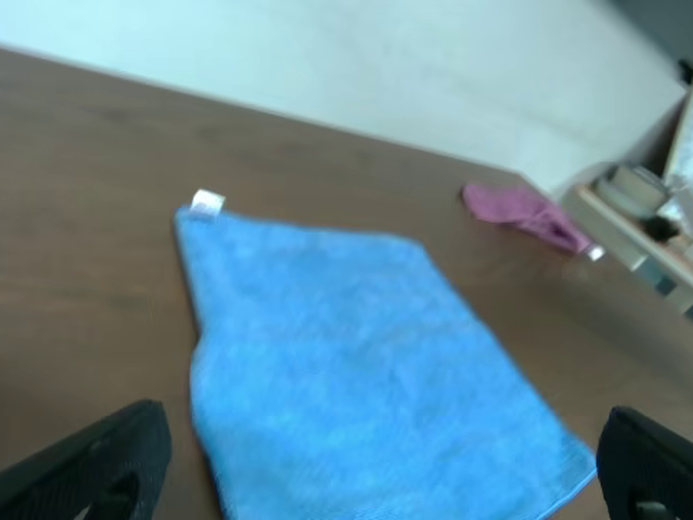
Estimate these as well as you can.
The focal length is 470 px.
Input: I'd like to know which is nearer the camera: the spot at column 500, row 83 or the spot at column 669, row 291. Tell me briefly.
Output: It's the spot at column 500, row 83.
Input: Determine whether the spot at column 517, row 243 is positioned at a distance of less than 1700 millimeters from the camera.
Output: yes
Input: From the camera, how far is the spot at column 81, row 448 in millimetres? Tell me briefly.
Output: 74 millimeters from the camera.
